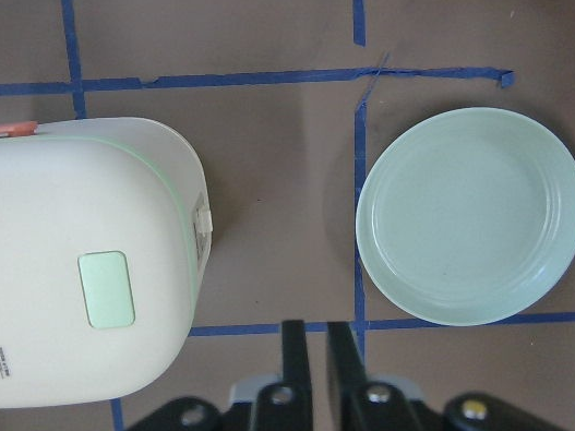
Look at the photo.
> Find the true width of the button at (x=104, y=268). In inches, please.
Approx. 1.0in
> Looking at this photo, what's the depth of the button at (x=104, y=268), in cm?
Approx. 27.4cm
